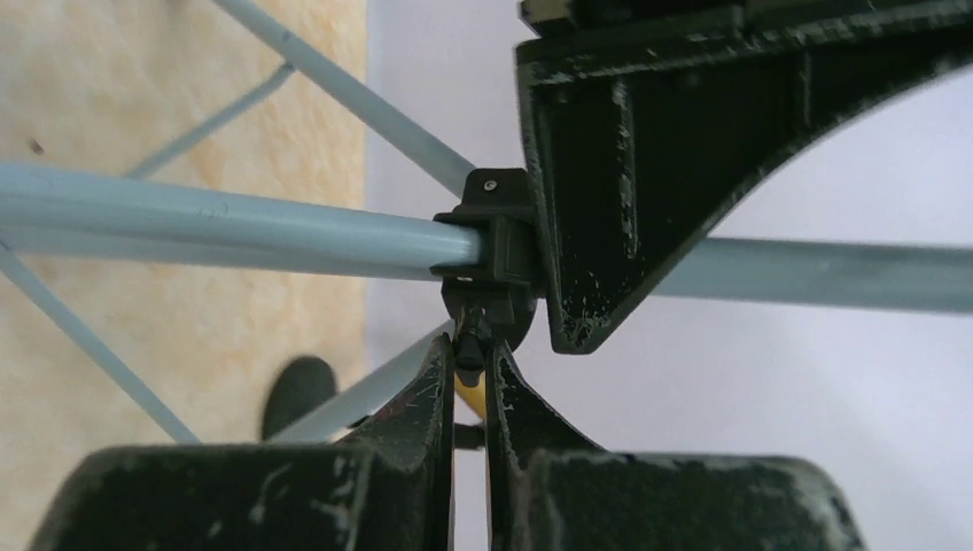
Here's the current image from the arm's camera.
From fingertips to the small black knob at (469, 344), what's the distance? Looks like 16 mm.
